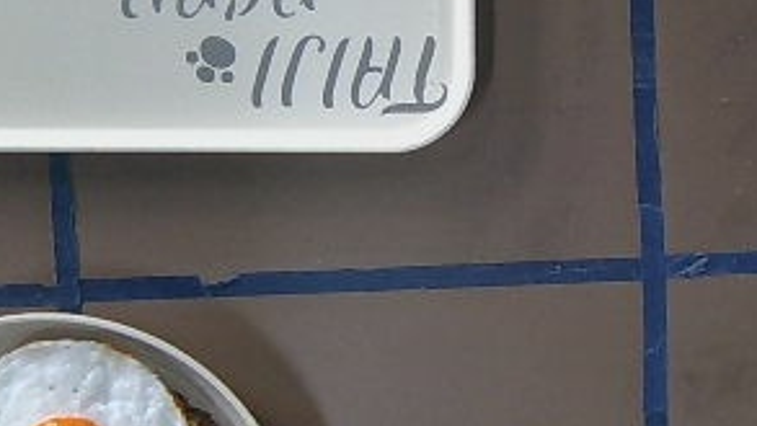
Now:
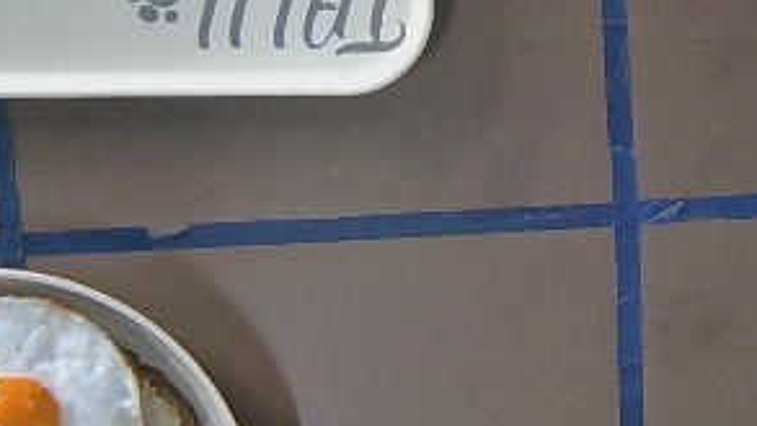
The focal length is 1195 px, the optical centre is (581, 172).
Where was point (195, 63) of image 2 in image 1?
[248, 121]
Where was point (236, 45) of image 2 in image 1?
[287, 104]
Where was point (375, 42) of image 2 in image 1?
[419, 103]
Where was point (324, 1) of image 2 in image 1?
[371, 64]
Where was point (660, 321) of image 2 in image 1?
[685, 371]
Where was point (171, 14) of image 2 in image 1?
[227, 74]
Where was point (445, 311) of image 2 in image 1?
[480, 359]
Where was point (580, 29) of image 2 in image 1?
[611, 93]
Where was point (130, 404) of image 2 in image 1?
out of view
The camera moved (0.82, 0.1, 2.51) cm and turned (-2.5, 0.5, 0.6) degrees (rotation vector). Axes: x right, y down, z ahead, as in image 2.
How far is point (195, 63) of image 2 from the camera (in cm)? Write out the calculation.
Same point in image 1: (248, 121)
Lens distortion: small
With the camera's turn undone = (248, 121) rotated by (2.5, -0.5, -0.6) degrees = (235, 72)
Shift in x = 235 - 195 = 40 px
Pixels from centre = 235 - 581 = -346 px
Depth = (focal length * move right - pixels from centre * move ahead) / shift = (1195 * 0.82 - (-346) * 2.51) / 40 = (979.9 - (-868.46)) / 40 = 1848.36 / 40 = 46.2 cm
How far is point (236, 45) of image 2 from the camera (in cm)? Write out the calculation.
Same point in image 1: (287, 104)
Lens distortion: small
With the camera's turn undone = (287, 104) rotated by (2.5, -0.5, -0.6) degrees = (274, 54)
Shift in x = 274 - 236 = 38 px
Pixels from centre = 274 - 581 = -307 px
Depth = (focal length * move right - pixels from centre * move ahead) / shift = (1195 * 0.82 - (-307) * 2.51) / 38 = (979.9 - (-770.57)) / 38 = 1750.47 / 38 = 46.1 cm
